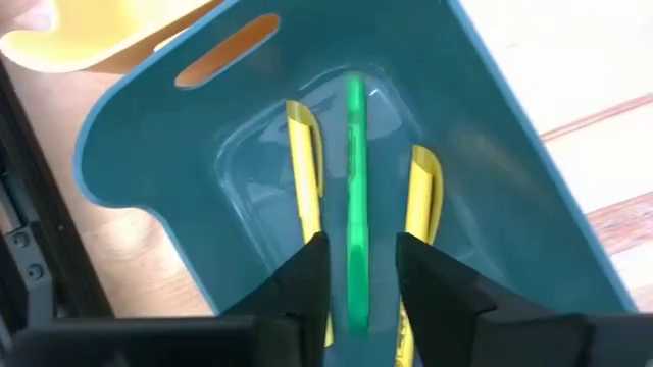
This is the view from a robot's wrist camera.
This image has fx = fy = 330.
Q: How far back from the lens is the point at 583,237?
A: 0.099 m
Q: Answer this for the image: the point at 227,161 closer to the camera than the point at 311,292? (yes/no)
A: no
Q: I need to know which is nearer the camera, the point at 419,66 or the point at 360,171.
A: the point at 419,66
